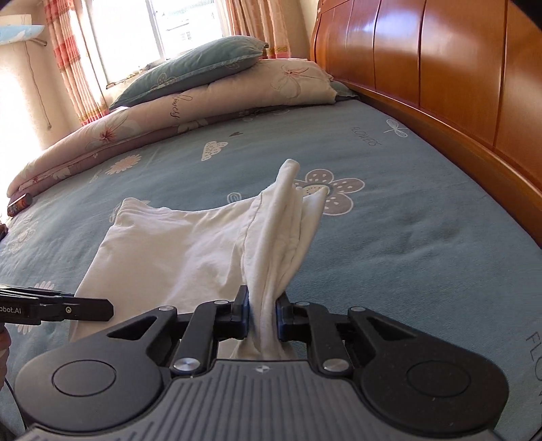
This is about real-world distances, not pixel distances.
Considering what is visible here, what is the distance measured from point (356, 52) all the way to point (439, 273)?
892 millimetres

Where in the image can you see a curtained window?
(152, 26)

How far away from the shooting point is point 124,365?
4.9 centimetres

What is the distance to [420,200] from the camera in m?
0.326

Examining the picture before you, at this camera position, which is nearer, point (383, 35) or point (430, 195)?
point (430, 195)

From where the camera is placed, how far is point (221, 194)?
46.6cm

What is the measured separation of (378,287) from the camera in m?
0.242

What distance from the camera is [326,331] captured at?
0.075m

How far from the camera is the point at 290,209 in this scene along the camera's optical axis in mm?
152

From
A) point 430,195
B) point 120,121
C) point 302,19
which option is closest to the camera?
point 430,195

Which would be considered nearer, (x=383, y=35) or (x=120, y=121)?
(x=383, y=35)

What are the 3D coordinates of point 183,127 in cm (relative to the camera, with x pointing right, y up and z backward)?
(-30.9, 41.2, -89.3)

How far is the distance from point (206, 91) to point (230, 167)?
483 mm

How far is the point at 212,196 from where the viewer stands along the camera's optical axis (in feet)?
1.530

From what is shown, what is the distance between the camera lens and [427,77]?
40.4cm

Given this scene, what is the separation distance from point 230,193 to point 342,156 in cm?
23.7

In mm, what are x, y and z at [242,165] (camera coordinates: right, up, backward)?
(-44, 147, -538)

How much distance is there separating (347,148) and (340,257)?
31.5cm
